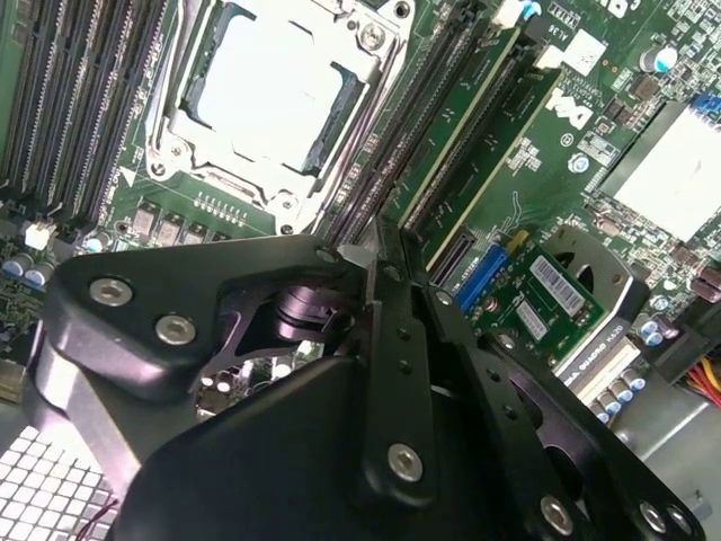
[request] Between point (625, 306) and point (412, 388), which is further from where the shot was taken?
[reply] point (625, 306)
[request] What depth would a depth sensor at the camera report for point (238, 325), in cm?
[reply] 10.1
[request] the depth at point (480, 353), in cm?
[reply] 10.5
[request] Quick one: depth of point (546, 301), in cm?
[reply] 15.6
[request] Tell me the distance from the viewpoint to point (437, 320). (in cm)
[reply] 11.8
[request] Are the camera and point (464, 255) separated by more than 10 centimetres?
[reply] yes
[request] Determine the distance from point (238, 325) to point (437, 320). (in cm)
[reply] 5.1
